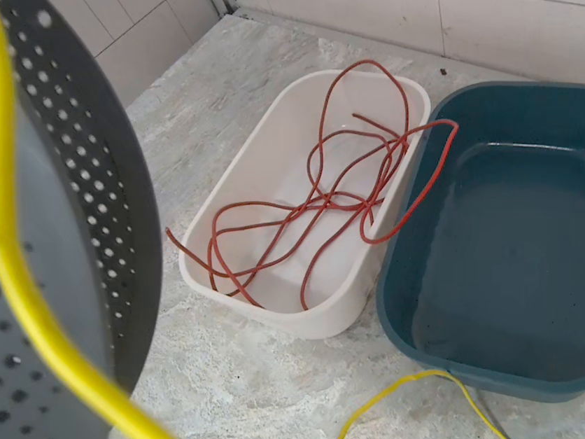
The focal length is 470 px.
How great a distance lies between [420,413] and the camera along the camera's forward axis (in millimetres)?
329

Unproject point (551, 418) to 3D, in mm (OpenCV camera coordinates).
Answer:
(176, 127, 291)

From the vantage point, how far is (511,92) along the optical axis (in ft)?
1.259

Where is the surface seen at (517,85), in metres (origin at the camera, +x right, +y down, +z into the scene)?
(0.194, -0.108, 0.377)

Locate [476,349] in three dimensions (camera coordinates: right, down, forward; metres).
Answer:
(0.139, 0.092, 0.332)

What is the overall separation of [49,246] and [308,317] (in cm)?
25.7

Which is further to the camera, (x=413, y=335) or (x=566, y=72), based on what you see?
(x=566, y=72)

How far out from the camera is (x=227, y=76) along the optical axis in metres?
0.662

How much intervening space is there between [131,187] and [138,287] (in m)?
0.028

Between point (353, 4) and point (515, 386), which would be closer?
point (515, 386)

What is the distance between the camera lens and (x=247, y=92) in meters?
0.625

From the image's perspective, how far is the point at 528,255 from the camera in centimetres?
35.4

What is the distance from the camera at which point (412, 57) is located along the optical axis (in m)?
0.550

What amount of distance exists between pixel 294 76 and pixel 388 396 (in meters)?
0.400

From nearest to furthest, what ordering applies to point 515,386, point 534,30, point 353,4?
point 515,386
point 534,30
point 353,4

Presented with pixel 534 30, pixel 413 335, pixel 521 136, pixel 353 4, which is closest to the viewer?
pixel 413 335

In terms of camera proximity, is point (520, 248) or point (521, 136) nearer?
point (520, 248)

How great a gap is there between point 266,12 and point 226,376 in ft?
1.763

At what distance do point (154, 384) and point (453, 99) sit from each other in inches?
13.55

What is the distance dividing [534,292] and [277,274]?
224 mm

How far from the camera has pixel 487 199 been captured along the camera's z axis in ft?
1.305

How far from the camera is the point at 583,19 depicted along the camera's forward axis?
402 millimetres

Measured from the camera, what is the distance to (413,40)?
1.905 feet
